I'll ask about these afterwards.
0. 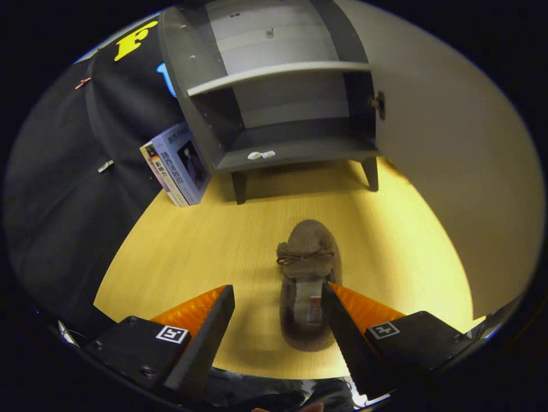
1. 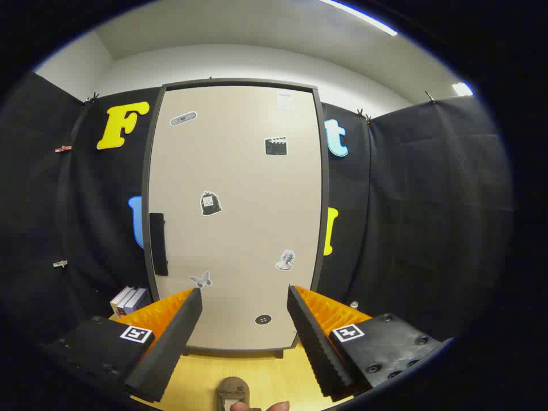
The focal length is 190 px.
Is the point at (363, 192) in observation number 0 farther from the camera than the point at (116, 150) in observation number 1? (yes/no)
No.
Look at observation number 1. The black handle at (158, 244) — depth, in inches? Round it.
12
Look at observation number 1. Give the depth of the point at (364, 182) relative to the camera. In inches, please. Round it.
40
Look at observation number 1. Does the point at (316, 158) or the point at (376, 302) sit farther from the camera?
point at (376, 302)
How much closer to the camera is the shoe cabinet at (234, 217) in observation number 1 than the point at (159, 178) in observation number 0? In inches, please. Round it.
5
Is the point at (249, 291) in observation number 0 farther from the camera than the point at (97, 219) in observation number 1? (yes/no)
No.
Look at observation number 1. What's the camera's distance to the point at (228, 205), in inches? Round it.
13
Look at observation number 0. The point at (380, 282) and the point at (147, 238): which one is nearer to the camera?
point at (380, 282)
